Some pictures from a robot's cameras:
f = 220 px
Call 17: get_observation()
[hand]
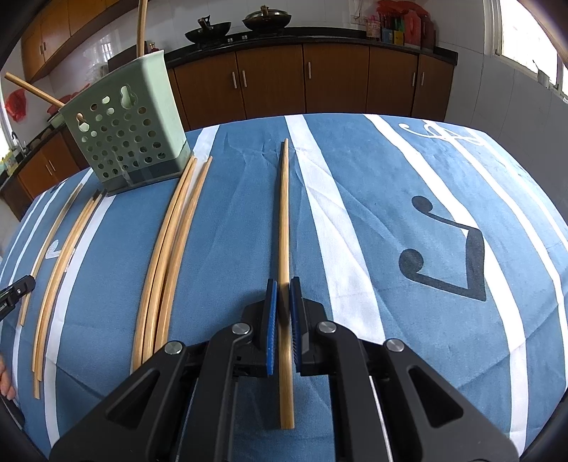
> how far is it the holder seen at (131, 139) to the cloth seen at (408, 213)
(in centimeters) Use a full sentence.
As the crow flies, the holder seen at (131, 139) to the cloth seen at (408, 213) is 28.1 centimetres.
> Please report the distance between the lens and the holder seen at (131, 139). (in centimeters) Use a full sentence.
The holder seen at (131, 139) has a depth from the camera of 17.7 centimetres.
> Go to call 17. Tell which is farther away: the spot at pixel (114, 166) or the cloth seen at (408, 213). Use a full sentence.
Between the spot at pixel (114, 166) and the cloth seen at (408, 213), the more distant from the lens is the spot at pixel (114, 166).
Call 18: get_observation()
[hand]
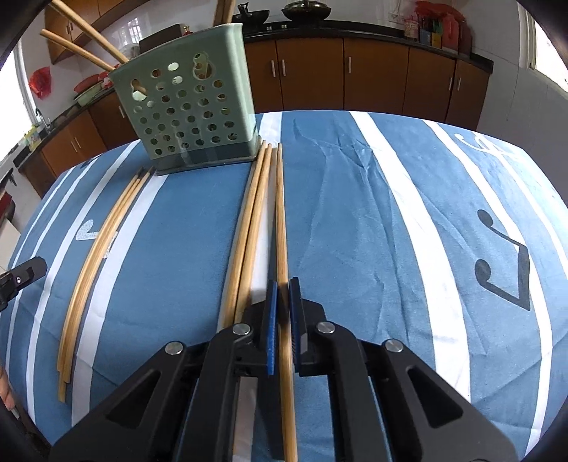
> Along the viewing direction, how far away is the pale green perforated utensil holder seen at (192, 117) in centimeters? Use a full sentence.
The camera sees the pale green perforated utensil holder seen at (192, 117) at a depth of 17.9 centimetres.
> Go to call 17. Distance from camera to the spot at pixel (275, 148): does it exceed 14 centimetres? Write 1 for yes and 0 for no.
1
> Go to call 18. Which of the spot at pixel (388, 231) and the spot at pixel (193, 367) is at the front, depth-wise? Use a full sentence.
Depth-wise, of the spot at pixel (388, 231) and the spot at pixel (193, 367), the nearer is the spot at pixel (193, 367).
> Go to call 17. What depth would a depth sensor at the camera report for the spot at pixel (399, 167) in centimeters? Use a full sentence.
In camera coordinates, the spot at pixel (399, 167) has a depth of 21.0 centimetres.
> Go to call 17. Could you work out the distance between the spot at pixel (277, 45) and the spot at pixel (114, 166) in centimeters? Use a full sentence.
The Euclidean distance from the spot at pixel (277, 45) to the spot at pixel (114, 166) measures 120.6 centimetres.
